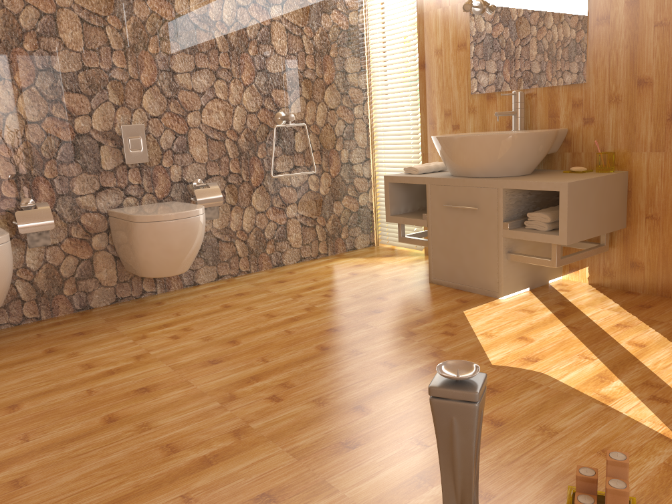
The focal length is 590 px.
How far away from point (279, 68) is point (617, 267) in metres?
2.19

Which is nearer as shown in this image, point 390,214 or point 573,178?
point 573,178

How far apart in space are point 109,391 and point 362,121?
101 inches

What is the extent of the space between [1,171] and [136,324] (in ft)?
3.11

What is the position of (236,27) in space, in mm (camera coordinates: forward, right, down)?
(3374, -568, -1282)

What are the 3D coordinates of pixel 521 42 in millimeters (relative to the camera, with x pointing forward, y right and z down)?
(3062, 956, -1082)

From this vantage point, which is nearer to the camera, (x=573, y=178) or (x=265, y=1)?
(x=573, y=178)

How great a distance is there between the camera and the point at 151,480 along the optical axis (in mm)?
1521

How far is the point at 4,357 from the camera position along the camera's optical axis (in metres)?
2.48

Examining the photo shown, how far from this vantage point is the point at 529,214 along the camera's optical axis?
8.89 feet

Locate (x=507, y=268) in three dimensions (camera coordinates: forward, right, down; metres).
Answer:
(2.82, 0.81, 0.08)

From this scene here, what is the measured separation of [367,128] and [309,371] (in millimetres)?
2317

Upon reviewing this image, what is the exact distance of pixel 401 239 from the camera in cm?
336

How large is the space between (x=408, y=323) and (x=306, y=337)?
45 cm

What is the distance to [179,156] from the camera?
10.7 ft

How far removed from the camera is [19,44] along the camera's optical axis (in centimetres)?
273

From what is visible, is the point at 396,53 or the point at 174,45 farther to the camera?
the point at 396,53

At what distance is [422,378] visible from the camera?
6.63 feet

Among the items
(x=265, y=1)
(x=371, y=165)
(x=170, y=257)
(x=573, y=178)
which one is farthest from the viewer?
(x=371, y=165)

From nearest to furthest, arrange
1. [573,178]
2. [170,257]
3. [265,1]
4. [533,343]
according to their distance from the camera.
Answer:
[533,343]
[573,178]
[170,257]
[265,1]

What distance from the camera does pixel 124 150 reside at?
3.07 m

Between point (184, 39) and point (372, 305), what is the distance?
1760 millimetres

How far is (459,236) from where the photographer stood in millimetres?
2976
